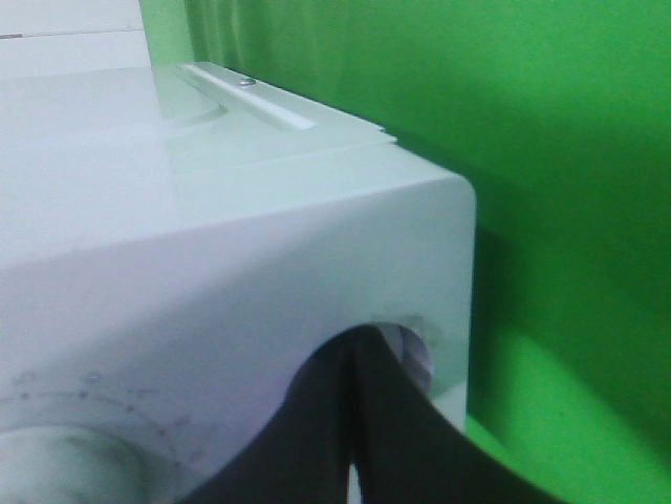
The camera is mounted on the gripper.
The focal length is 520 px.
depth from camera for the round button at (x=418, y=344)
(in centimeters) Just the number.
11.4
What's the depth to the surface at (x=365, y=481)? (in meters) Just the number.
0.086
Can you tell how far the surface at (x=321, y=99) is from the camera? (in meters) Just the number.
0.209
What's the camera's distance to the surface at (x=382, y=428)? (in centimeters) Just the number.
7.9
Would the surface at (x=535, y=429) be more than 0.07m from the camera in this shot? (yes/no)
Yes
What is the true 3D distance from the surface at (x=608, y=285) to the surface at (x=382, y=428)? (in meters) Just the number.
0.055
